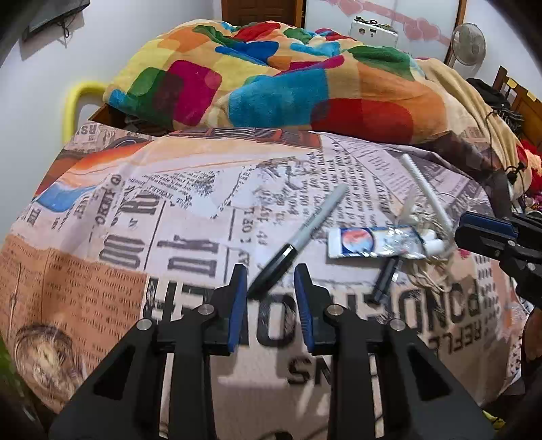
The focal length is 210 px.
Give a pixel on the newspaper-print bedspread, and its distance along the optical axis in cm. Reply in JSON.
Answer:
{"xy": [142, 217], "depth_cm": 17.8}

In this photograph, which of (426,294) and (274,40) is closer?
(426,294)

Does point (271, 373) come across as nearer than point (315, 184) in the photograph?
Yes

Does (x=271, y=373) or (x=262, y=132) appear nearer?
(x=271, y=373)

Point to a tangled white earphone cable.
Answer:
(423, 274)

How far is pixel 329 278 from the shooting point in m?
0.15

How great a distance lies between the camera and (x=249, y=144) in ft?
0.75

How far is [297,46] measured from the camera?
38.2cm

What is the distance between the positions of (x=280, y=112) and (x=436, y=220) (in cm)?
26.4

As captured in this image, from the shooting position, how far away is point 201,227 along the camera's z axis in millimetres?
172

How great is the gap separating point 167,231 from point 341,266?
0.15 m

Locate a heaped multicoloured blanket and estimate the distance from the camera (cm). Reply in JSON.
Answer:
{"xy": [271, 85], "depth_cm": 28.9}

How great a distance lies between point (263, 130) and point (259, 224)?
0.13 meters

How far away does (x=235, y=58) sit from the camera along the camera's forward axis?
0.36 m

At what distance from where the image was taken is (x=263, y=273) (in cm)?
14.8

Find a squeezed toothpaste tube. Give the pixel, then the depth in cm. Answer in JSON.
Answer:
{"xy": [373, 242], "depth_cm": 14.8}

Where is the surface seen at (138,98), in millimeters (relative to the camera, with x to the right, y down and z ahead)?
(-304, -276, 348)

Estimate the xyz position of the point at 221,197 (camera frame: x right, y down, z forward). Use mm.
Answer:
(-46, -20, 189)

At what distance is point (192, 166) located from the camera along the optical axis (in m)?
0.21

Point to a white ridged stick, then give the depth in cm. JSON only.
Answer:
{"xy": [425, 193], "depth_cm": 13.7}

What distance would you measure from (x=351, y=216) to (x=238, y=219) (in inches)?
3.89

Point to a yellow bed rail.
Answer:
(73,102)

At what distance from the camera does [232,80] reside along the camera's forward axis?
350mm
